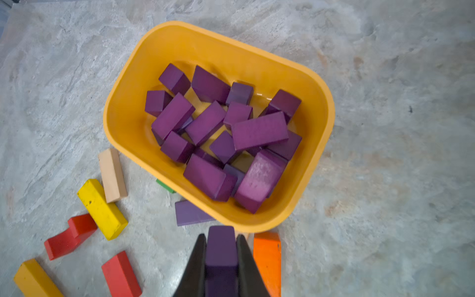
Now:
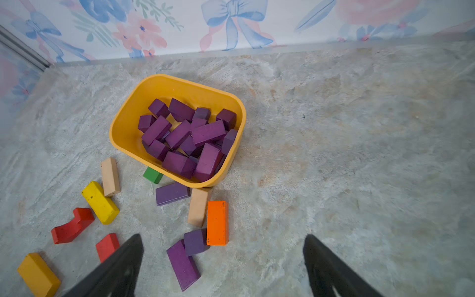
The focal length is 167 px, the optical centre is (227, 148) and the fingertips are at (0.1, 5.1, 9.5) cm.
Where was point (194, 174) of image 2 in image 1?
[233, 195]
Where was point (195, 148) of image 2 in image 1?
[233, 152]
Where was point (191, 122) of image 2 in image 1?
[225, 106]
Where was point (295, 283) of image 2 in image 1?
out of view
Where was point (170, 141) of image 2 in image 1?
[194, 135]
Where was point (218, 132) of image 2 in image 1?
[277, 134]
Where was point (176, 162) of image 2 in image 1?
[208, 180]
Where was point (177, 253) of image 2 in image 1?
out of view
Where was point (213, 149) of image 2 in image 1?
[268, 163]
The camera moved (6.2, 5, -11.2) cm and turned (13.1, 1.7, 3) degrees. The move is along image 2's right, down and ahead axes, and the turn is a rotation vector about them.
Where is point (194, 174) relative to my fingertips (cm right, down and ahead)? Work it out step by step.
Match in image 1: (233, 195)
Lens distortion: small
Corrected for the turn = (233, 195) rotated by (-13.1, -1.7, -3) degrees = (232, 239)
Shift in y = 239 - 174 = 65 px
Pixels from centre = 239 - 148 = 91 px
Depth = (focal length * move down - pixels from centre * move ahead) / shift = (167 * 5 - 91 * (-11.2)) / 65 = (835 - (-1019.2)) / 65 = 1854.2 / 65 = 28.5 cm
Right of the camera: about -5.6 cm
Down from the camera: about 4.2 cm
From the fingertips = (right, down, depth) - fingertips = (-5.6, 4.2, 28.5) - (0.1, 5.1, 9.5) = (-5.7, -0.9, 19.0) cm
Would closing now pinch that exact spot? no
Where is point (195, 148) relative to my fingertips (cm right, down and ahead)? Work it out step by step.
Match in image 1: (233, 152)
Lens distortion: small
Corrected for the turn = (233, 152) rotated by (-13.1, -1.7, -3) degrees = (229, 191)
Shift in y = 191 - 148 = 43 px
Pixels from centre = 191 - 148 = 43 px
Depth = (focal length * move down - pixels from centre * move ahead) / shift = (167 * 5 - 43 * (-11.2)) / 43 = (835 - (-481.6)) / 43 = 1316.6 / 43 = 30.6 cm
Right of the camera = (x - centre x) * depth / focal length = (195 - 227) * 30.6 / 167 = -5.9 cm
Down from the camera = (y - centre y) * depth / focal length = (148 - 148) * 30.6 / 167 = 0.0 cm
From the fingertips = (right, down, depth) - fingertips = (-5.9, 0.0, 30.6) - (0.1, 5.1, 9.5) = (-6.0, -5.1, 21.1) cm
Would closing now pinch that exact spot? no
